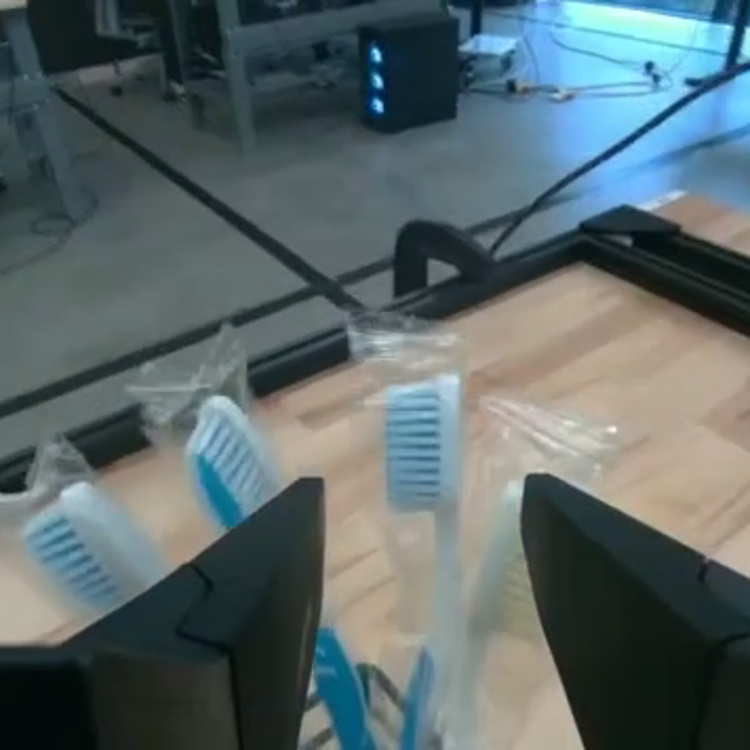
How far is the fingertip position from the wrapped toothbrush near x=424, y=447?
Answer:
0.036 m
